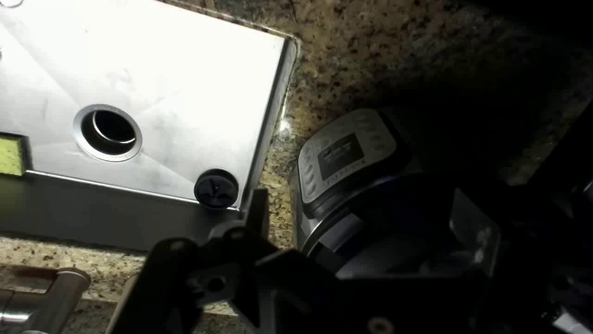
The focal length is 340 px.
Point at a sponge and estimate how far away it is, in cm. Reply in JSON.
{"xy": [13, 165], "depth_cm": 59.8}
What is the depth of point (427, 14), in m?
0.379
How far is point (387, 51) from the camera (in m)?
0.400
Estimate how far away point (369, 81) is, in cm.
41.9
